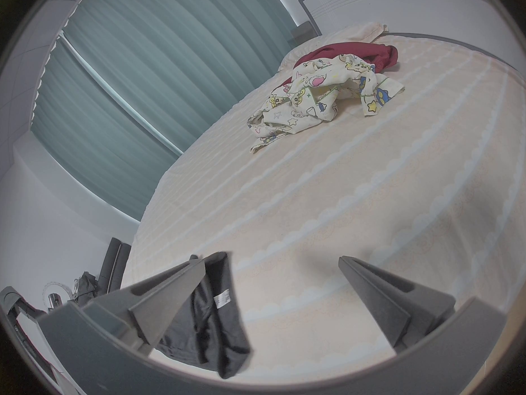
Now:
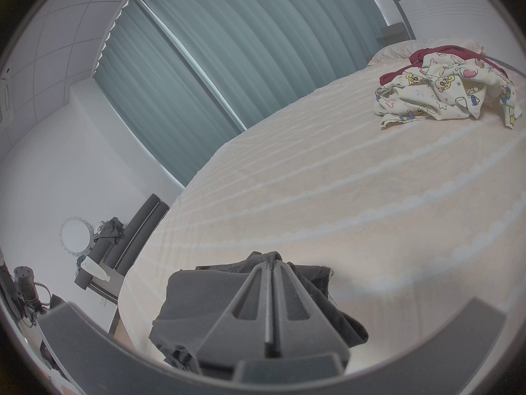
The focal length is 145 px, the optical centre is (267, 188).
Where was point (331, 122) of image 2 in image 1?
[229, 148]
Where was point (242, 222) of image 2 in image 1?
[175, 246]
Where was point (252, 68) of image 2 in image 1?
[175, 95]
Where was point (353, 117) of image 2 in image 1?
[242, 142]
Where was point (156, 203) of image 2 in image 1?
[118, 247]
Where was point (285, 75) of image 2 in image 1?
[206, 95]
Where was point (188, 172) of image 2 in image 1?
[140, 206]
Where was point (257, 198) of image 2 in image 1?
[182, 226]
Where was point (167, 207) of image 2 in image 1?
[130, 247]
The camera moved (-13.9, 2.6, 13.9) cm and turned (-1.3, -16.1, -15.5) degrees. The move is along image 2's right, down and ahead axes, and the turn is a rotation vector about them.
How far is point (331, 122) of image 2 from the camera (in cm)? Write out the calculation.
In image 1: (229, 148)
Lens distortion: too large to triangulate
Depth: about 38.9 cm
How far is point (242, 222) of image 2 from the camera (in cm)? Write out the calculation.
In image 1: (175, 246)
Lens distortion: too large to triangulate
Depth: about 29.5 cm
